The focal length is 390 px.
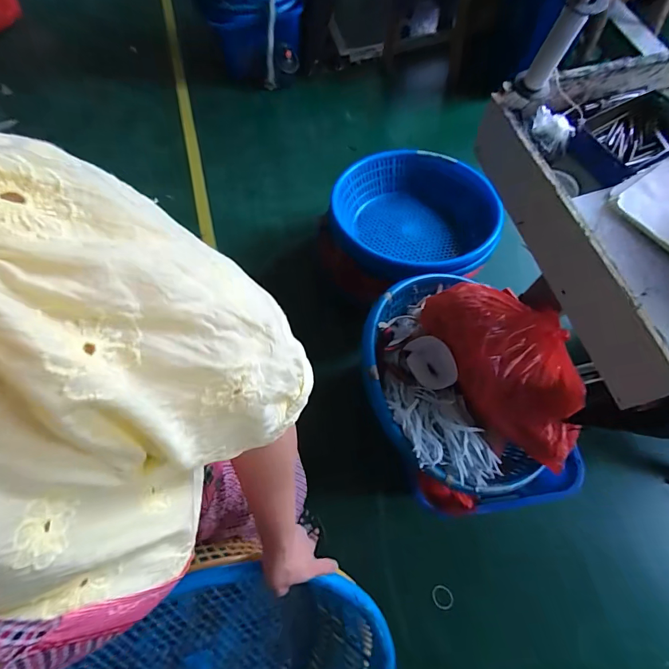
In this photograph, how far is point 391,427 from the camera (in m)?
0.827

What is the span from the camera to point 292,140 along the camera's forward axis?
2.008 m

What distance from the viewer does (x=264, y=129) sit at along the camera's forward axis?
2.088 meters

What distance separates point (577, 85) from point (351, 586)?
0.901 m

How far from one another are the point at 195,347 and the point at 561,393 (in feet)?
2.840

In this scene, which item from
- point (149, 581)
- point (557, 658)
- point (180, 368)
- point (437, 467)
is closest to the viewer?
point (180, 368)

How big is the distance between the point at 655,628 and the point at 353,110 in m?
2.261

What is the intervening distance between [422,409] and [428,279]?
0.356m

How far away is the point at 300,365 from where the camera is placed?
0.806ft

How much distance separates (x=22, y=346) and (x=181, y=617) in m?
0.652

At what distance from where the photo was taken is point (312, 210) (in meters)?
1.497

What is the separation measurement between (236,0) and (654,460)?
94.90 inches

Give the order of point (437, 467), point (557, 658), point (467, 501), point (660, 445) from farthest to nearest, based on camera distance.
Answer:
point (660, 445) > point (557, 658) > point (467, 501) > point (437, 467)

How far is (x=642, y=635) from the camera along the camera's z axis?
105.6 centimetres

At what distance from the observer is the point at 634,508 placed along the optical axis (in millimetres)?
1200

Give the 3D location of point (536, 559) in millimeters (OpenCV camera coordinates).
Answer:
(626, 697, 1192)

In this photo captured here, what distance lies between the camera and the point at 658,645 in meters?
1.036

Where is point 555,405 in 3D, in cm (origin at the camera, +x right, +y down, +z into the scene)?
(46.1, 14.9, 80.3)

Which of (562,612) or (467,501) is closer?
(467,501)

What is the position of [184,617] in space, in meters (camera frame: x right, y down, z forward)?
(-0.223, 0.419, 0.571)

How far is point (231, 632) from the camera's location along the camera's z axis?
60.8 centimetres

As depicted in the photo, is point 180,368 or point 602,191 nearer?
point 180,368

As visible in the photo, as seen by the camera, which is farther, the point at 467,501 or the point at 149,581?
the point at 467,501
